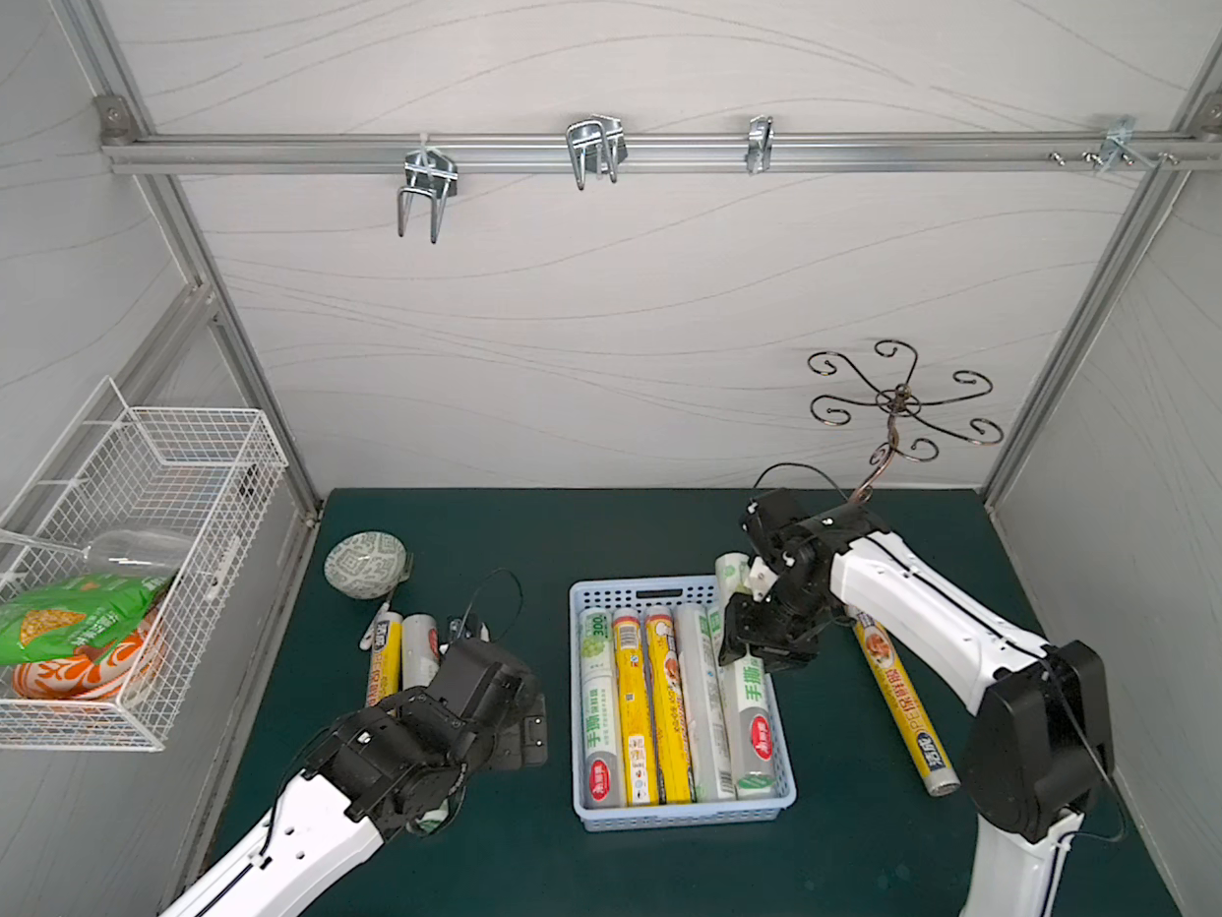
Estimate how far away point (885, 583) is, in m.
0.605
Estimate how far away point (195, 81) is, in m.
0.789
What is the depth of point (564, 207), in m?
0.901
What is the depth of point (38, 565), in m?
0.648
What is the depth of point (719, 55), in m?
0.778
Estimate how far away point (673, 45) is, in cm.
76.8
